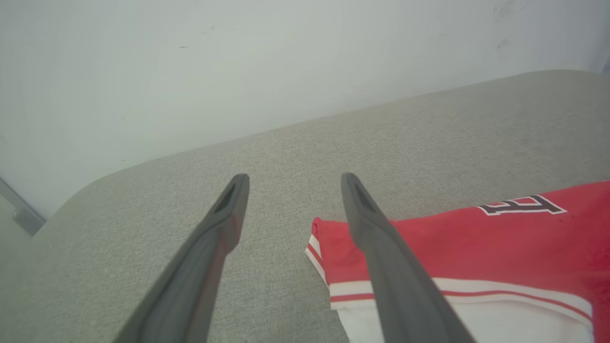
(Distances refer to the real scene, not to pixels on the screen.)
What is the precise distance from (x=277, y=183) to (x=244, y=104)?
1.258ft

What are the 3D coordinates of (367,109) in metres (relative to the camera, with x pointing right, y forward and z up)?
(0.121, 0.447, 0.101)

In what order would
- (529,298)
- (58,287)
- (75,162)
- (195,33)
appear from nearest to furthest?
(529,298), (58,287), (195,33), (75,162)

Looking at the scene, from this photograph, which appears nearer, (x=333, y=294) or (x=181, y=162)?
(x=333, y=294)

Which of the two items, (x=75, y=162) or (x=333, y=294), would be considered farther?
(x=75, y=162)

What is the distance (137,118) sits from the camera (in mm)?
585

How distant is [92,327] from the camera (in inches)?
7.31

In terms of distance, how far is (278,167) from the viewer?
0.327 m

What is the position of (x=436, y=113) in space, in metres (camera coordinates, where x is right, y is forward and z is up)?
(0.218, 0.382, 0.080)

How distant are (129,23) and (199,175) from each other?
0.398 meters

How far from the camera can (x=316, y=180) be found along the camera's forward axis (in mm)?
288

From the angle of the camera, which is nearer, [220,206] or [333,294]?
[220,206]

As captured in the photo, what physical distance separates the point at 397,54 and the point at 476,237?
0.568 metres

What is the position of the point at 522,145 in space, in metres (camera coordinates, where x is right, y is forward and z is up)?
(0.267, 0.276, 0.020)

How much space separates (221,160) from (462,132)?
0.361 metres

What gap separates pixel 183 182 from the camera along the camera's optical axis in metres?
0.341

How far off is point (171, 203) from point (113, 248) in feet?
0.253

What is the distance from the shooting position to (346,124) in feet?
1.332

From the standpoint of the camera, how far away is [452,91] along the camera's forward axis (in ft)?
1.526

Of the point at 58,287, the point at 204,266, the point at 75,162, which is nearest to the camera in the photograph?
the point at 204,266

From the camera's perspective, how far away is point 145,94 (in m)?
0.557

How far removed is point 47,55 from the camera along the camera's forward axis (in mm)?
475

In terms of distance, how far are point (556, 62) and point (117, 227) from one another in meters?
1.222
